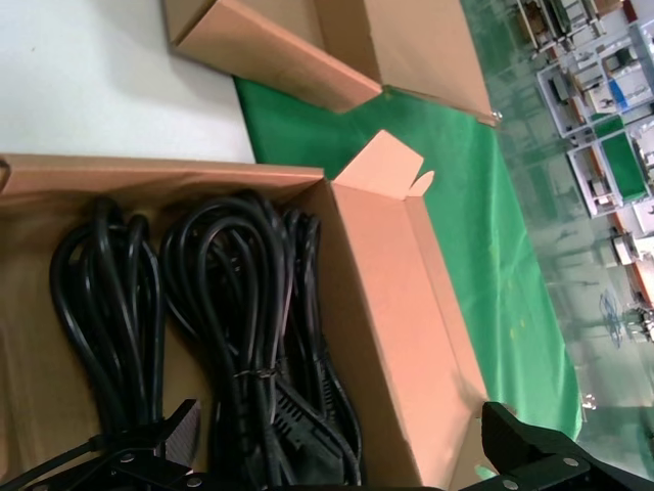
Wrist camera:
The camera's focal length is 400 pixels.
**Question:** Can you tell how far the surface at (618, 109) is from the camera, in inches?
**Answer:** 167.5 inches.

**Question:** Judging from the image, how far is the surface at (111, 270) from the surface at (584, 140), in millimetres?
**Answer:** 5235 millimetres.

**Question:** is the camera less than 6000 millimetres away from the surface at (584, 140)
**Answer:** Yes.

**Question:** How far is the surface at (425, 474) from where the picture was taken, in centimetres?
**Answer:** 27.5 centimetres.

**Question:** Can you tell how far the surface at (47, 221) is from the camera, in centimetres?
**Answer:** 18.2 centimetres.

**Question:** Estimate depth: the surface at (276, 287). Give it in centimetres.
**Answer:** 20.9 centimetres.

